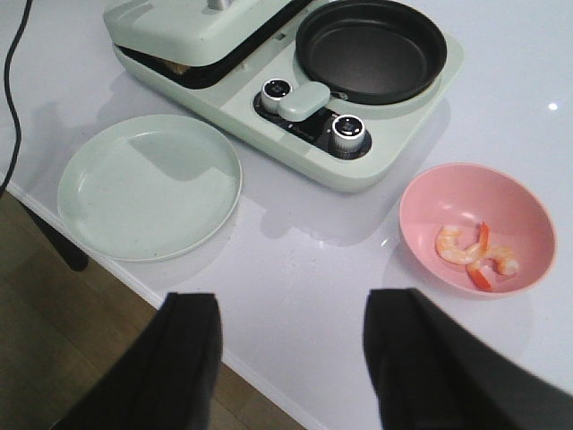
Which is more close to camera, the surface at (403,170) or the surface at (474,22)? the surface at (403,170)
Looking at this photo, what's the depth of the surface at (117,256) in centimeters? 42.0 cm
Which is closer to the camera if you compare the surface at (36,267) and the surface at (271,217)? the surface at (271,217)
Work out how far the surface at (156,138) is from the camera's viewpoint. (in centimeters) 50.4 cm
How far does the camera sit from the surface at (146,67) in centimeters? 49.0 cm
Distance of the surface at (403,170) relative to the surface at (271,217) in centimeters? 15.9 cm
